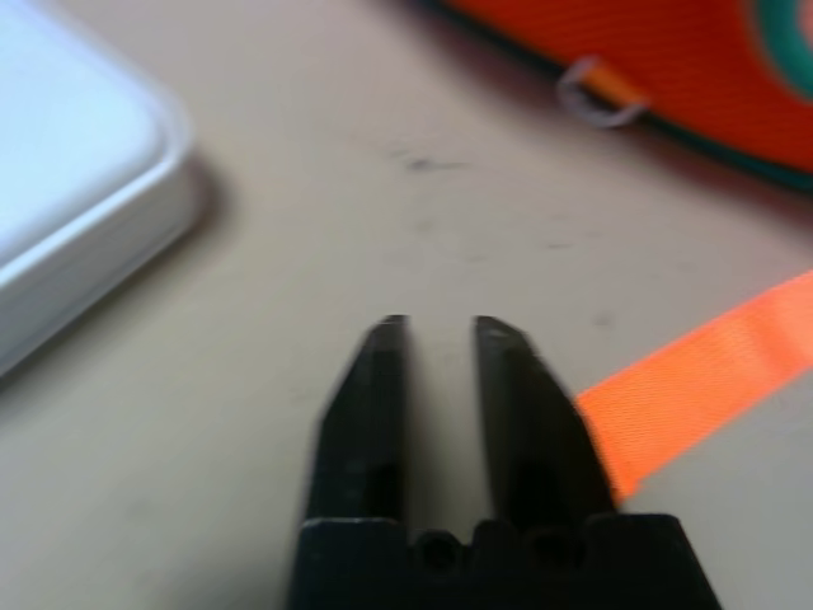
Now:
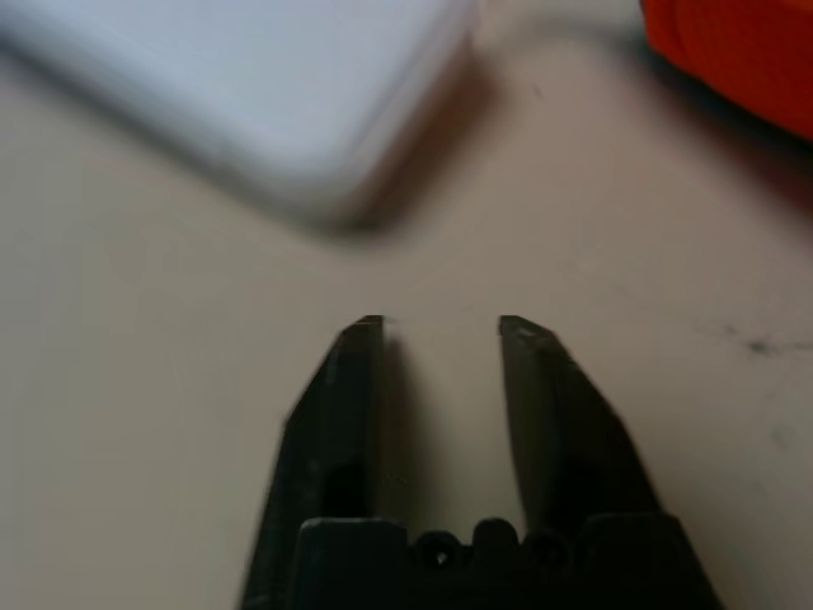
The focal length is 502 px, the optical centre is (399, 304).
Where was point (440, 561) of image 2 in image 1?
on the gripper
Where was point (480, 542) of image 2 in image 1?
on the gripper
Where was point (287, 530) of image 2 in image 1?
on the gripper
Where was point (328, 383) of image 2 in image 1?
on the gripper
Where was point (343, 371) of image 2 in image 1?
on the gripper
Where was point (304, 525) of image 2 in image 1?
on the gripper
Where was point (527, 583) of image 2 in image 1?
on the gripper
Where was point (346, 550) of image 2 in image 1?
on the gripper
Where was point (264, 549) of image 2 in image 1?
on the gripper
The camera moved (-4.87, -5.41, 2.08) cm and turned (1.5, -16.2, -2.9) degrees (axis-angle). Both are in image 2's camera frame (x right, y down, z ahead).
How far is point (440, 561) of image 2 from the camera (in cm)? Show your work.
Match in image 1: it moves with the camera, so can't triangulate
Estimated depth ≈ 6.4 cm
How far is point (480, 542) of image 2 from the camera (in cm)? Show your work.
Match in image 1: it moves with the camera, so can't triangulate
Estimated depth ≈ 6.3 cm
